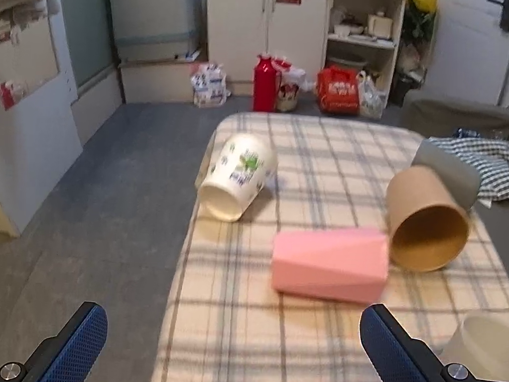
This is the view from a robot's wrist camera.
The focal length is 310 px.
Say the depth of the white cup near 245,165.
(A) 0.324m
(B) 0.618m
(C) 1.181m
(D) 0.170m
A
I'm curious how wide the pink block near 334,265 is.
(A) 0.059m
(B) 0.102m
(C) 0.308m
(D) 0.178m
A
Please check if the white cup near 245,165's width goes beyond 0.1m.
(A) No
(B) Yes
A
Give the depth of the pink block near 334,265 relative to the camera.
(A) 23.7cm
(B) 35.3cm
A
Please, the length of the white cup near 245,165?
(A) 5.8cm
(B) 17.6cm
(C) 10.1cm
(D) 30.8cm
C
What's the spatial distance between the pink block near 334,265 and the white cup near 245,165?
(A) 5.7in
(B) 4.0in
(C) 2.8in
A
